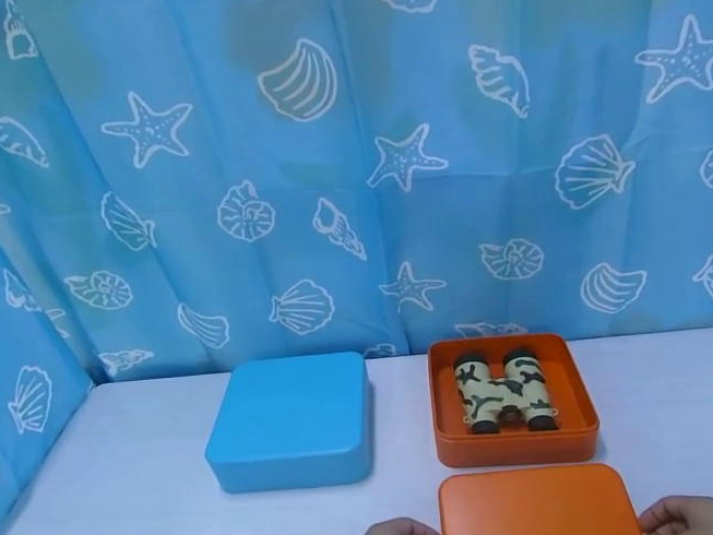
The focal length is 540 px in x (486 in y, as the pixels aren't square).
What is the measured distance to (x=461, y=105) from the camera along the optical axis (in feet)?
2.035

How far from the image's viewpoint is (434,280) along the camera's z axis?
75.6cm

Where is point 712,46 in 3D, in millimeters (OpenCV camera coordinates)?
(384, -263, 576)

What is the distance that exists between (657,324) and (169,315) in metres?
0.728

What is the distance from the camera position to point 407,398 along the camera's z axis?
0.734 m

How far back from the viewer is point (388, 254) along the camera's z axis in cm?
72.5

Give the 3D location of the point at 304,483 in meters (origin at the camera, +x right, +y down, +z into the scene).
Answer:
(-0.060, 0.280, 0.627)

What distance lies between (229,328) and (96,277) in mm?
203

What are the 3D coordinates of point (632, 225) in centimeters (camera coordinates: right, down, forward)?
(35.8, -6.1, 69.2)

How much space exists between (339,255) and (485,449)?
33.0 centimetres

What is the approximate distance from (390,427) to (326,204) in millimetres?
329

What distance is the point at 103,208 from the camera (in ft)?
2.397

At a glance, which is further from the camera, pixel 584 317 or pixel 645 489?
pixel 584 317

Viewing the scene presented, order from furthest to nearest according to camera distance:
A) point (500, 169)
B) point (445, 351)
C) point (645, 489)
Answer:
point (445, 351) → point (500, 169) → point (645, 489)

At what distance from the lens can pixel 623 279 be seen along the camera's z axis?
0.733m

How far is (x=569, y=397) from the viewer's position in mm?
674

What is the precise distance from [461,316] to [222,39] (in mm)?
500

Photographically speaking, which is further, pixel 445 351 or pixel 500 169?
pixel 445 351

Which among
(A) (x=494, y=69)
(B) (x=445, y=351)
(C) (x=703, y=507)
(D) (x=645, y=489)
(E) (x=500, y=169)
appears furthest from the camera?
(B) (x=445, y=351)

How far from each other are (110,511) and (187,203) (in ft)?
1.376

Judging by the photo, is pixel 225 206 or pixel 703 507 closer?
pixel 703 507

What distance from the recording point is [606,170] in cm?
65.4

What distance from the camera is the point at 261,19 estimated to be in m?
0.575
